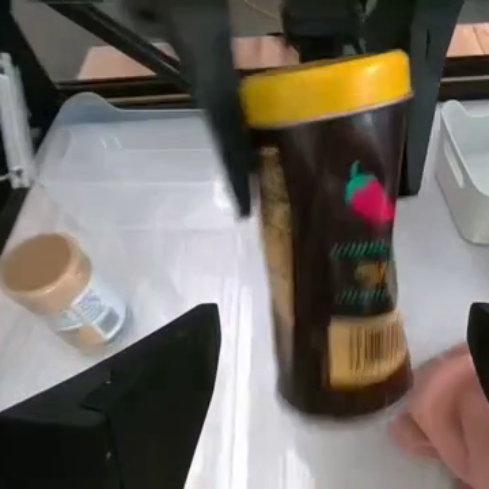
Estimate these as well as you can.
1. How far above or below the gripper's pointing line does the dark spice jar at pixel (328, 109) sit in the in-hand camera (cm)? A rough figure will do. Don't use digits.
five centimetres up
